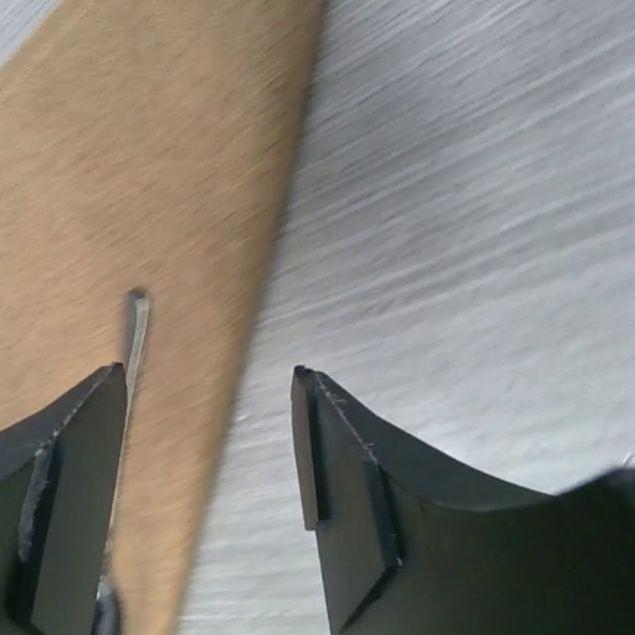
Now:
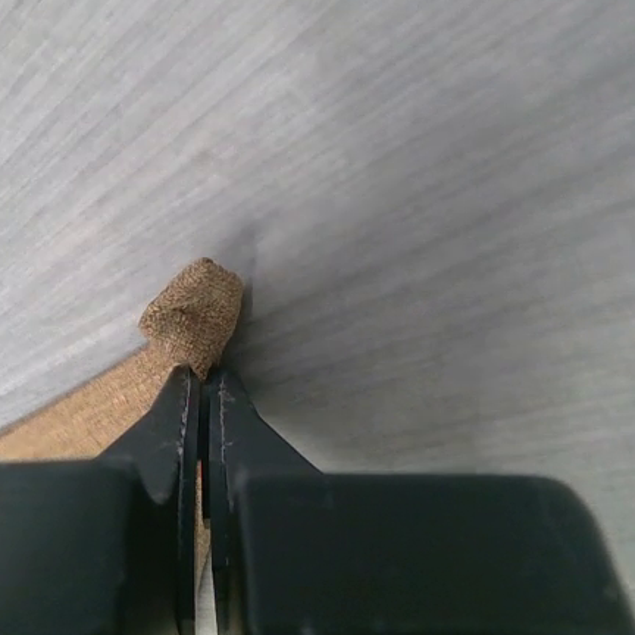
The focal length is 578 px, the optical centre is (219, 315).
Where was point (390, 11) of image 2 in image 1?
out of view
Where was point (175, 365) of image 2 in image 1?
moved
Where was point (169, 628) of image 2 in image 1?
on the gripper
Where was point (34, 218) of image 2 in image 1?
out of view
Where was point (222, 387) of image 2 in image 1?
on the gripper
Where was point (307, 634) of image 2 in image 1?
on the gripper
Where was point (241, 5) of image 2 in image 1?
out of view
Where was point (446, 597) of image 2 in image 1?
on the gripper
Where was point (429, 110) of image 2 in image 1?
out of view
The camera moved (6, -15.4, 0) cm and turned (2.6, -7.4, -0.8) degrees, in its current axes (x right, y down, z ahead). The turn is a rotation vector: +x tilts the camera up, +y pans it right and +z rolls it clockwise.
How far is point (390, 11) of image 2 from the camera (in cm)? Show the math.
In image 1: out of view, so can't triangulate
Depth by eye ≈ 10.8 cm
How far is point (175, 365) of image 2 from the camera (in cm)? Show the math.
In image 1: it moved, so can't triangulate
Depth by eye ≈ 14.6 cm
